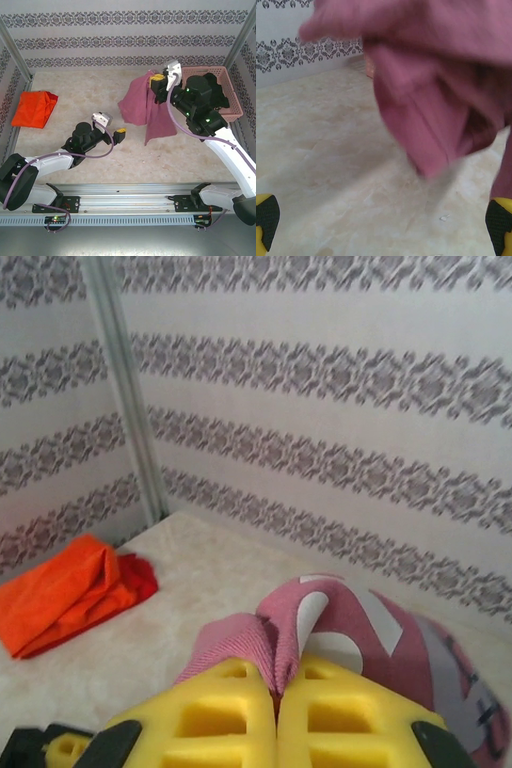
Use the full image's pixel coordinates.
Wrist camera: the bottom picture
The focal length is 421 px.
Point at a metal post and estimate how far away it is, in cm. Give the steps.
Location: (127, 384)
Edge pixels: (113, 392), (139, 386)
Size in the image = √((139 - 113)² + (392 - 386)²) = 27 px
Physical size ≈ 5.0 cm
Distance from the camera = focal length · physical size / size in the image = 421 · 5.0 / 27 = 78.0 cm
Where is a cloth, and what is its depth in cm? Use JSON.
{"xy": [324, 624], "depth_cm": 9.6}
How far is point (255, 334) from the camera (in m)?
0.606
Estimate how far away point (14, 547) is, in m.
0.740
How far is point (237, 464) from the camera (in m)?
0.754
